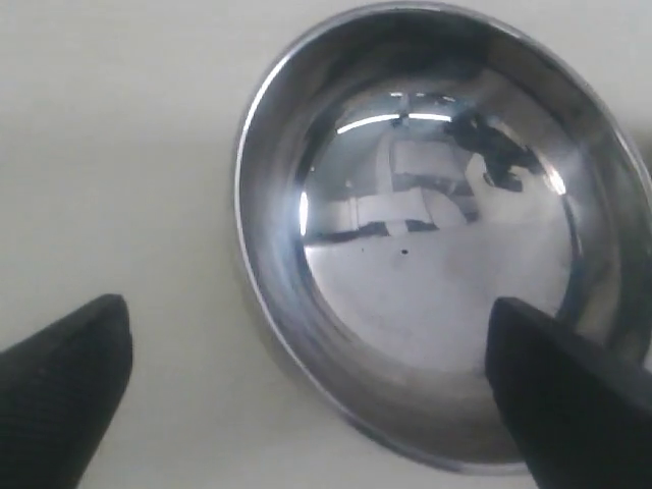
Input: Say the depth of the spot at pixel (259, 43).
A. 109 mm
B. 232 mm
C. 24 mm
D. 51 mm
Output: B.
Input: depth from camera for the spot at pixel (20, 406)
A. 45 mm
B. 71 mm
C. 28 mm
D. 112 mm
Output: B.
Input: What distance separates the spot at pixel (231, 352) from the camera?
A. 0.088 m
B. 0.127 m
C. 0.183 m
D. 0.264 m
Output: C.
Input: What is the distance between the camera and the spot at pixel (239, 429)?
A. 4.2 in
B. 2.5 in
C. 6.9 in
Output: C.
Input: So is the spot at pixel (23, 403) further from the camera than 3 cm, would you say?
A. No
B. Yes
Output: B.
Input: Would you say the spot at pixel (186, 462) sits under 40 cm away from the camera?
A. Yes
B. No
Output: A.
